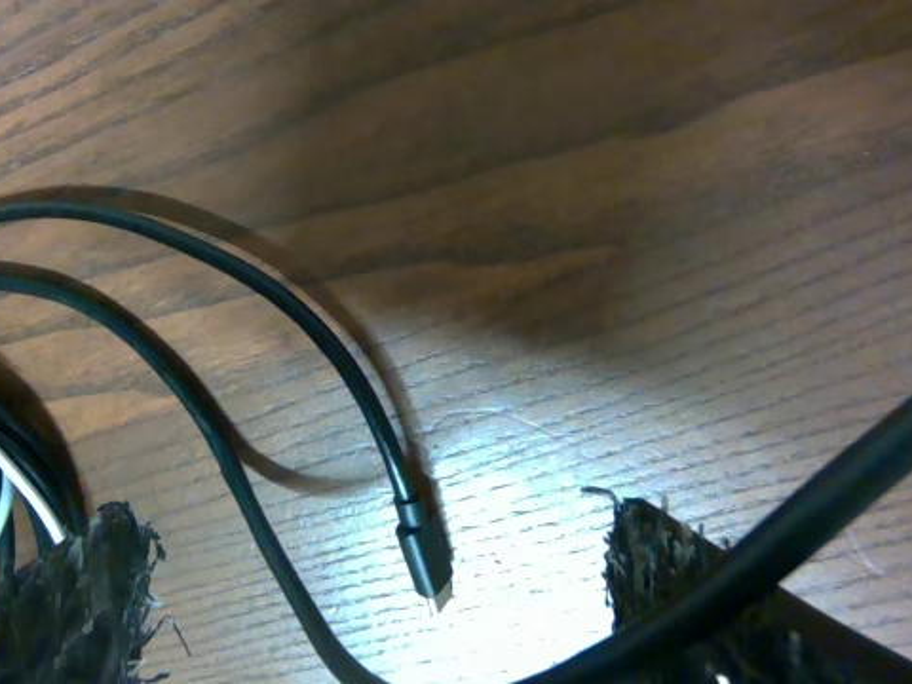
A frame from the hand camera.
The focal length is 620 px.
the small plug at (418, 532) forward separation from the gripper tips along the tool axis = 39 millimeters.
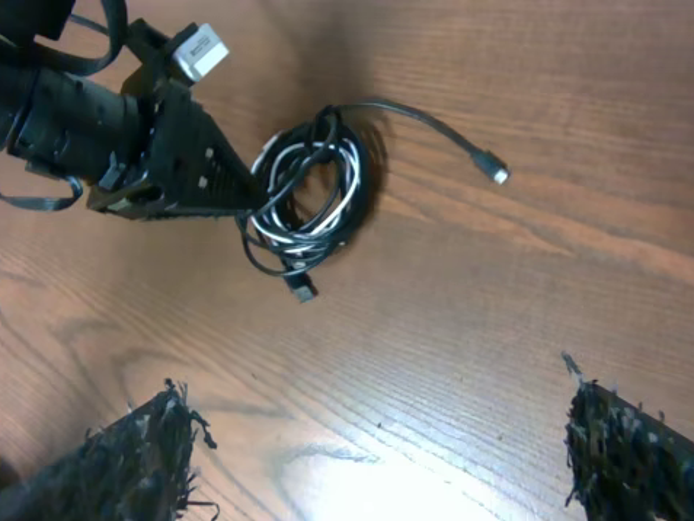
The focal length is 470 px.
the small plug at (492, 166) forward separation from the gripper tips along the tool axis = 275 millimeters.
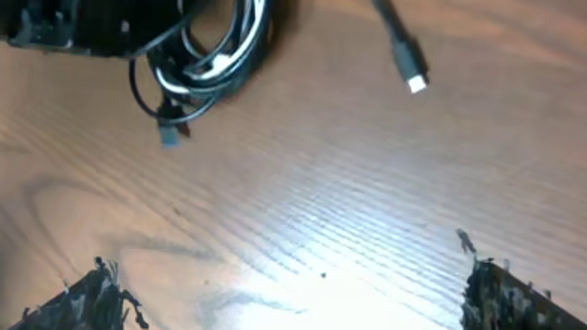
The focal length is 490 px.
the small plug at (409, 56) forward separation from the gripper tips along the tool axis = 198 millimeters.
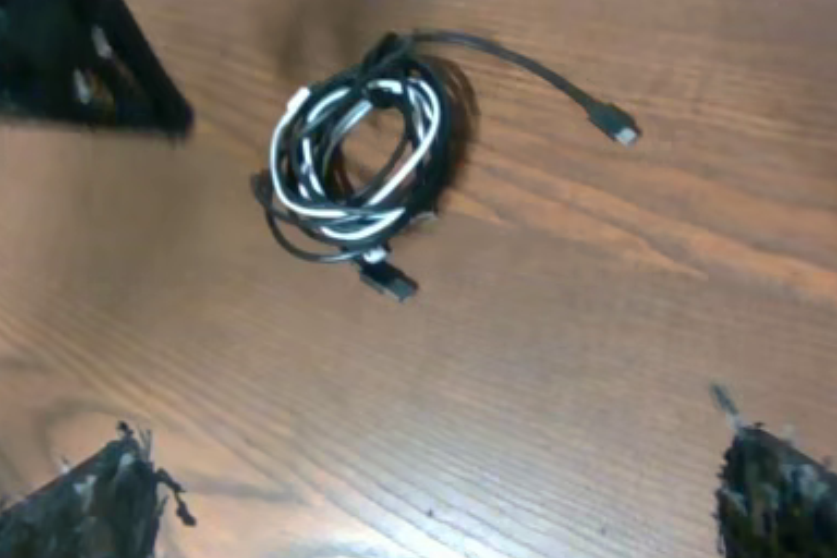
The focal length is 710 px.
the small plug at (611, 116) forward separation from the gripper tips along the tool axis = 306 millimeters.
